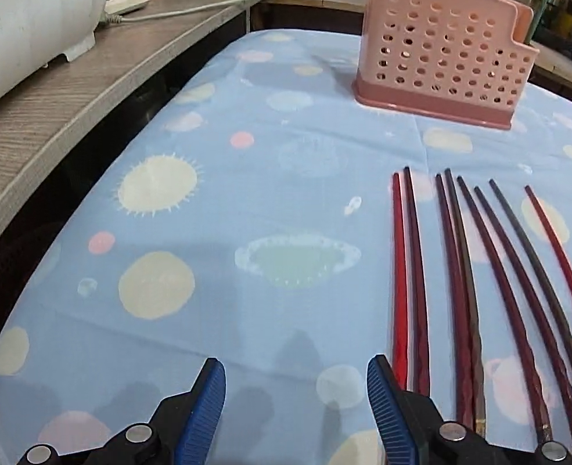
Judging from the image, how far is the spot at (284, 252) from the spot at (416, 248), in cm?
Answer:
Around 8.5cm.
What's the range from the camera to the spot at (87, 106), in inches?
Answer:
8.8in from the camera.
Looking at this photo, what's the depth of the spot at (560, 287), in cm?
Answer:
It's about 20.1cm away.
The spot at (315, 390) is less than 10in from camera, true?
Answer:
Yes
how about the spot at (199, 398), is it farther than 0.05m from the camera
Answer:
Yes
